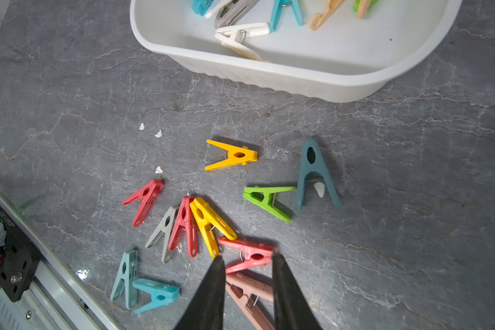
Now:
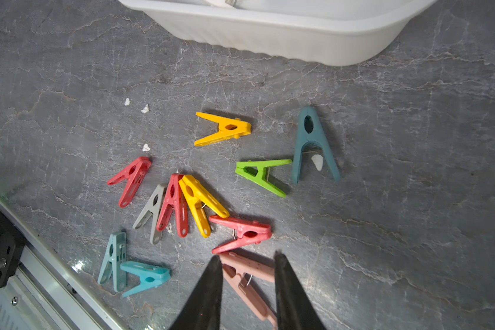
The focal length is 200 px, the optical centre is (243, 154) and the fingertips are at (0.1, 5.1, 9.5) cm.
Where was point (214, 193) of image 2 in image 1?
[223, 215]
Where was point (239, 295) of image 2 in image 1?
[246, 315]
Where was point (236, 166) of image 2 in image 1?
[244, 190]
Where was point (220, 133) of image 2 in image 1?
[229, 160]
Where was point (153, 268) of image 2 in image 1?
[164, 286]
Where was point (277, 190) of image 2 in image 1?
[282, 214]
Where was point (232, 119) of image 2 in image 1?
[240, 148]
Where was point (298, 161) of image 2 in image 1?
[301, 189]
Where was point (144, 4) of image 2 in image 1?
[163, 49]
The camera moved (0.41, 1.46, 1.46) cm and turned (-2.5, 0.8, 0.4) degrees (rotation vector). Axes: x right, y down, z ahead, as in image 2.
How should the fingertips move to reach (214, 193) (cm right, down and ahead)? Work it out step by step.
Same point in image 1: (223, 215)
Lens distortion: small, but non-square pixels can throw off triangulation
Depth ≈ 18.9 cm
Right of the camera ≈ -2.8 cm
Down from the camera ≈ 3.4 cm
From the fingertips = (right, down, depth) − fingertips = (-2.8, 3.4, 18.9) − (0.1, 5.1, 9.5) = (-2.9, -1.7, 9.4) cm
Between the fingers? no
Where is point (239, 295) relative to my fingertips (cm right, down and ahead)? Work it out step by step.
Same point in image 1: (246, 315)
Lens distortion: small
Without the rotation = (246, 315) rotated by (2.5, -0.8, -0.4) degrees = (244, 301)
Parallax in y = 301 − 295 = 6 px, too small to triangulate
Depth ≈ 17.4 cm
Right of the camera ≈ -0.4 cm
Down from the camera ≈ 11.5 cm
From the fingertips = (right, down, depth) − fingertips = (-0.4, 11.5, 17.4) − (0.1, 5.1, 9.5) = (-0.5, 6.4, 7.9) cm
Between the fingers? no
